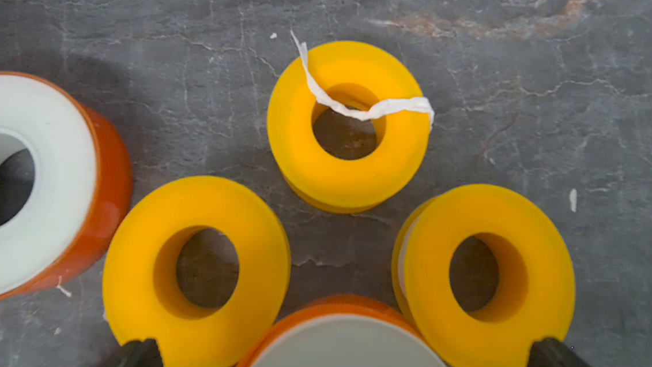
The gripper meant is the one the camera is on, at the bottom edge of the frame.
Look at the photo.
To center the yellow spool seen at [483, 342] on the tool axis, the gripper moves 4.5 cm to the right and 2.3 cm down.
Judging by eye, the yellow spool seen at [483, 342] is 12.5 cm from the camera.
